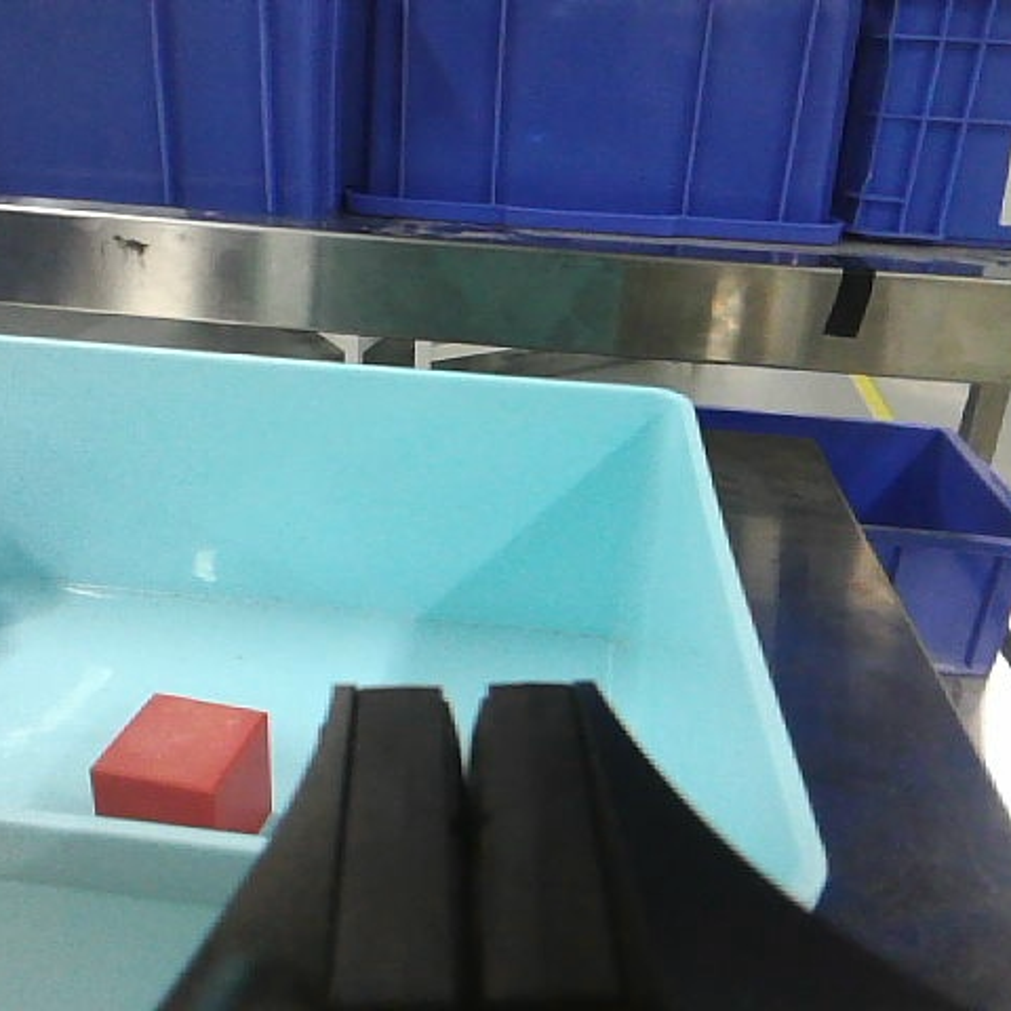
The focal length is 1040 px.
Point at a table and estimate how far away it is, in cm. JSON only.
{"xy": [841, 719], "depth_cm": 37.1}
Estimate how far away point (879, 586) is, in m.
0.471
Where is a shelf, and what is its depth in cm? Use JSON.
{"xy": [525, 285], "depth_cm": 57.7}
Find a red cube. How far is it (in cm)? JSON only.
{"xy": [182, 765], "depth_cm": 26.8}
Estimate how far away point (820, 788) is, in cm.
33.2
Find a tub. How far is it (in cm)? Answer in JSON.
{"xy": [422, 508], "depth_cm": 38.3}
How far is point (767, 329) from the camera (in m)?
0.575
